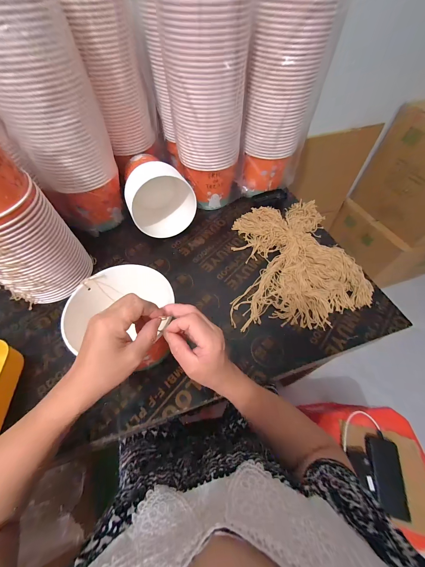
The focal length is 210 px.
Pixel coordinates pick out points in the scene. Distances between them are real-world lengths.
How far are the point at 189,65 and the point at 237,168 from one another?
27.6 centimetres

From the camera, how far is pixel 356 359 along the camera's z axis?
1.27 meters

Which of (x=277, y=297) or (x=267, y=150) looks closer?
(x=277, y=297)

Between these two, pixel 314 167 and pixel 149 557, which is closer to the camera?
pixel 149 557

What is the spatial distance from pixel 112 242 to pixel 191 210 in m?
0.27

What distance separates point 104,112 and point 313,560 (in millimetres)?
775

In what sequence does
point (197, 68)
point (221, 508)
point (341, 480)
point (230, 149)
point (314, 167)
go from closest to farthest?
1. point (221, 508)
2. point (341, 480)
3. point (197, 68)
4. point (230, 149)
5. point (314, 167)

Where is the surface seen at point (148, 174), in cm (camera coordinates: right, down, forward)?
(-15.8, -26.8, 52.0)

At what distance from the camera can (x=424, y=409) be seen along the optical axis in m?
1.20

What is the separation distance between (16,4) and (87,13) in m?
0.16

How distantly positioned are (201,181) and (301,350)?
0.50 meters

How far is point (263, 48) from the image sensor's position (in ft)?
1.42

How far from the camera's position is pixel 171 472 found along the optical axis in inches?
11.21

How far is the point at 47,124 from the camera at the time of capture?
39.1 centimetres

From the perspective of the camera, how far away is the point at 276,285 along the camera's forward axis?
19.70 inches

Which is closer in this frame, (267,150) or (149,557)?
(149,557)

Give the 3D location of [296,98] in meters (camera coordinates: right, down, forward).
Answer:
(0.191, -0.421, 0.480)

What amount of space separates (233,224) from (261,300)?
262 mm

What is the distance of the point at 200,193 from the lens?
634 millimetres

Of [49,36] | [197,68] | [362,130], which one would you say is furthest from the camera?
[362,130]

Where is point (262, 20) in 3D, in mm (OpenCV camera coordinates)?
(96, -508, 408)

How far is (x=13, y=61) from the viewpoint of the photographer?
1.051 feet

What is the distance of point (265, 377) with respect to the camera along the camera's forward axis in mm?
382
